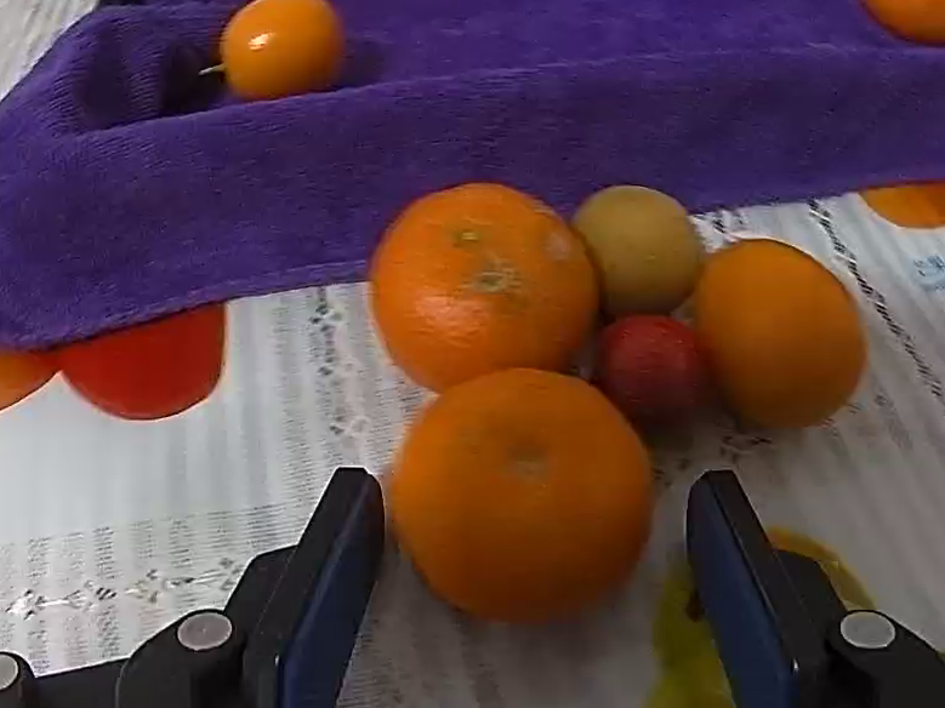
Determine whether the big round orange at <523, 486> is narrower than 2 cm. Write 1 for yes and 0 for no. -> 0
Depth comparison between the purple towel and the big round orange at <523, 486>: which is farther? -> the purple towel
